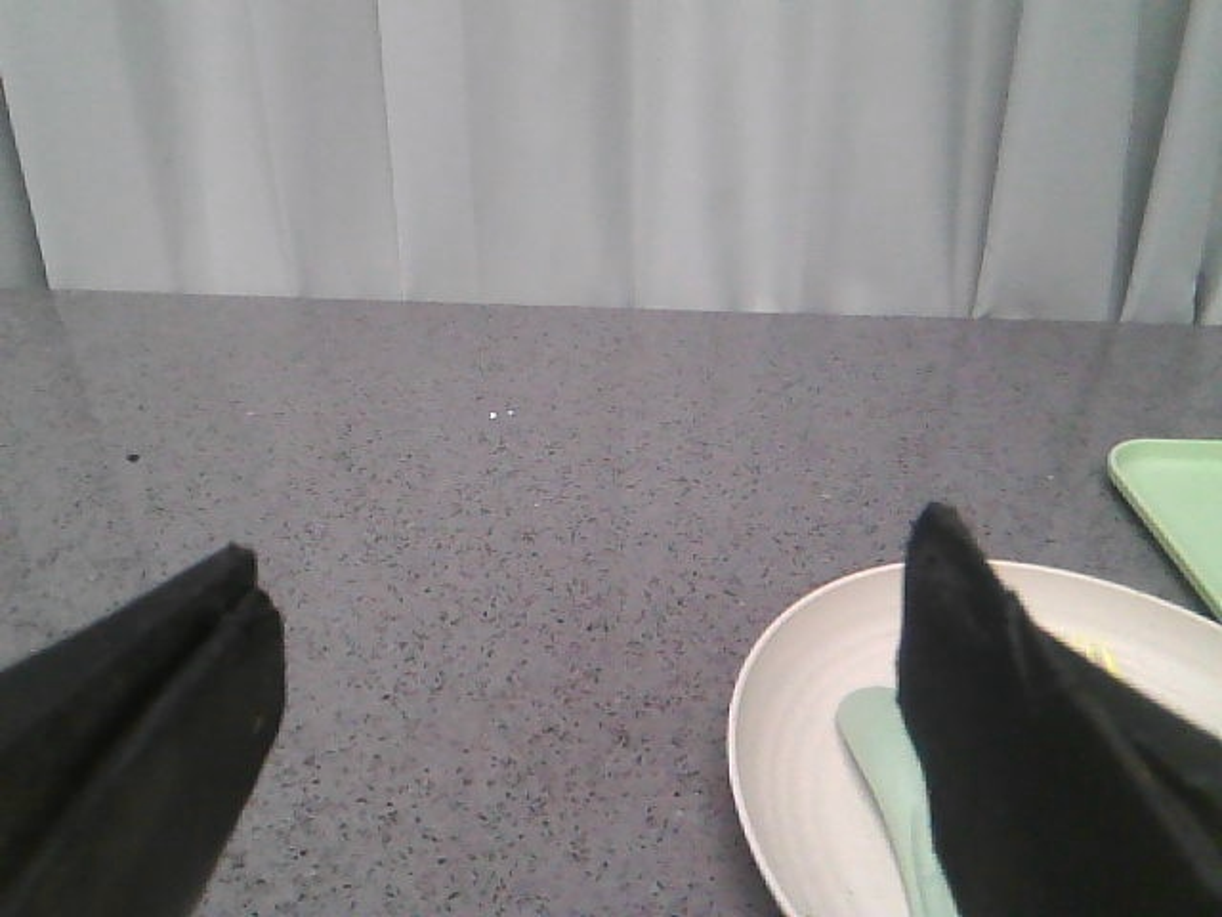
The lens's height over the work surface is 10.9 inches.
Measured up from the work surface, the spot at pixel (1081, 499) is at 0.0 inches.
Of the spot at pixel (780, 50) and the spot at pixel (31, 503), the spot at pixel (780, 50) is higher.
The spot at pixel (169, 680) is 8.6 inches above the work surface.
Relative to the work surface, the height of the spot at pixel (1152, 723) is 8.7 inches.
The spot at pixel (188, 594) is 8.7 inches above the work surface.
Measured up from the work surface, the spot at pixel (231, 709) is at 8.3 inches.
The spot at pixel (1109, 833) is 8.5 inches above the work surface.
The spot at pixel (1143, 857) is 8.6 inches above the work surface.
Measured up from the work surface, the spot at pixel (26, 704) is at 8.9 inches.
